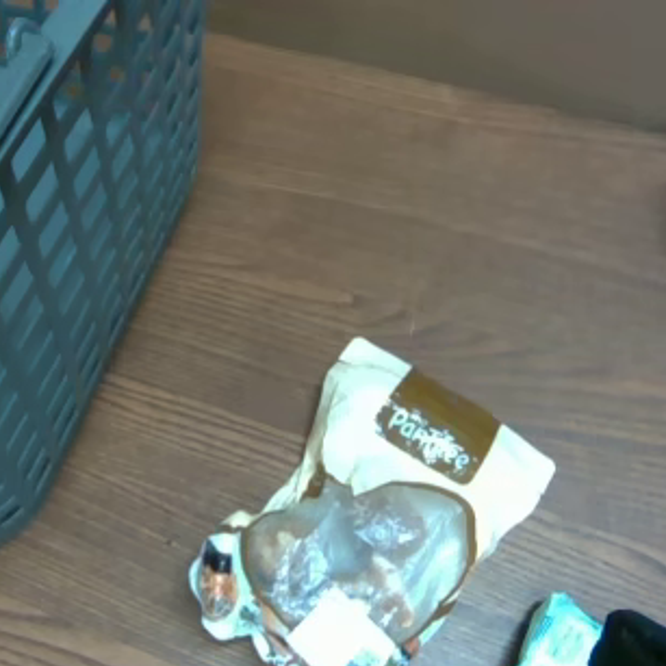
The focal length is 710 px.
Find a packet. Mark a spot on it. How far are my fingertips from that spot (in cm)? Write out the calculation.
Where the fingertips would meet: pixel (245, 642), depth ~ 9.5 cm
Packet: pixel (328, 573), depth ~ 38.7 cm
Ahead = object depth - fingertip depth = 38.7 - 9.5 = 29.2 cm
Right of the fingertips ~ 4.3 cm
Down from the fingertips ~ 6.6 cm
Total distance = sqrt(ahead**2 + right**2 + down**2) = sqrt(29.2**2 + 4.3**2 + 6.6**2) = 30.2 cm
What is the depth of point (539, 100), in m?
0.622
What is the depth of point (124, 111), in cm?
34.6
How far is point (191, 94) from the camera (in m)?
0.447
